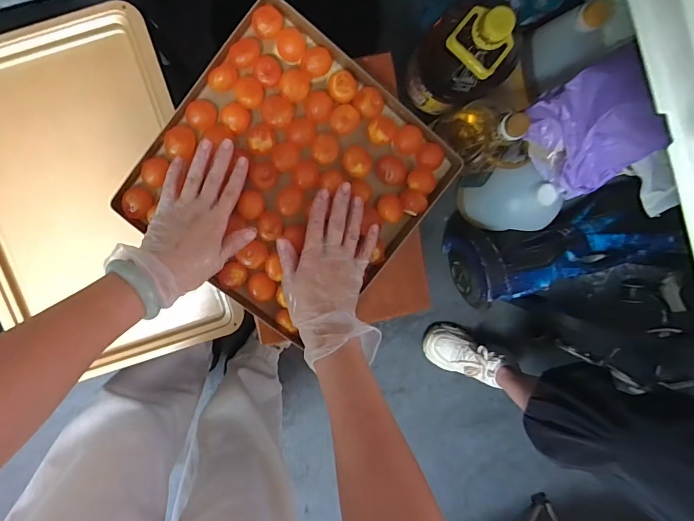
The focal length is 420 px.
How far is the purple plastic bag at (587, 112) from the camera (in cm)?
73.2
